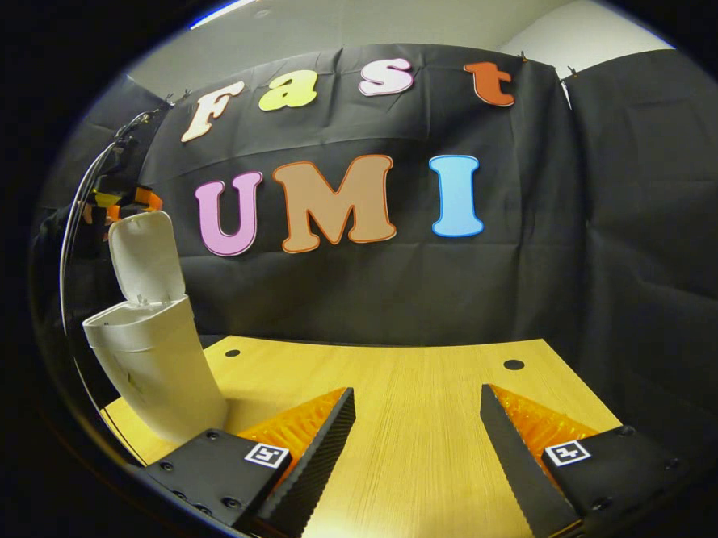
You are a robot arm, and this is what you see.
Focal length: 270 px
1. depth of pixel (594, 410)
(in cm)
~27.6 centimeters
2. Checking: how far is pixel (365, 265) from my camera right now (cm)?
~77.2 centimeters
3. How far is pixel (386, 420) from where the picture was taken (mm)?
~412 millimeters
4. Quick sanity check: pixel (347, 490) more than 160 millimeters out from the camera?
yes
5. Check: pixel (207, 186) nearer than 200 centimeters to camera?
yes
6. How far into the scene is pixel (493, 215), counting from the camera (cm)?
~68.6 centimeters
